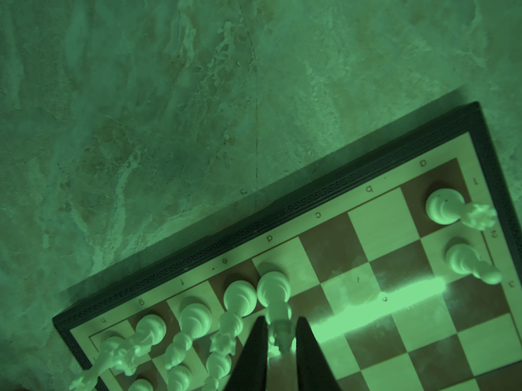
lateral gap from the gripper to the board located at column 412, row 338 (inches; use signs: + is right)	3
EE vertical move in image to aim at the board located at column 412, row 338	down
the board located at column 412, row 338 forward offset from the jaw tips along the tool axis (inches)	1
